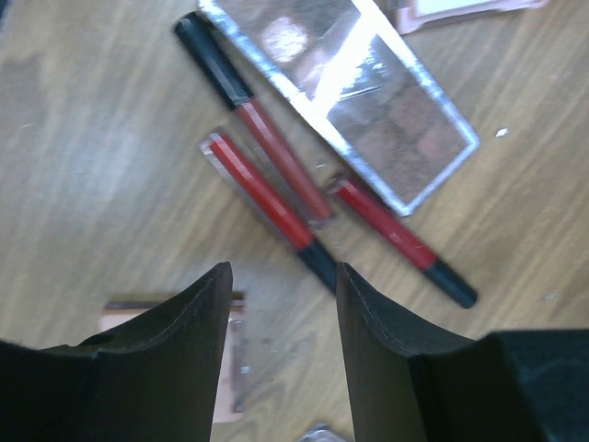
Less than 26 cm between the lens and the spot at (324, 302)? (yes/no)
Answer: Yes
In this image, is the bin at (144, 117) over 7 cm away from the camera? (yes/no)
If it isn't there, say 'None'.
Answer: None
Does this frame include the wooden table? (yes/no)
Answer: Yes
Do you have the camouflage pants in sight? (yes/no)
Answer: No
Which is nearer to the camera, would you say: the spot at (467, 263) or the spot at (315, 36)?
Answer: spot at (315, 36)
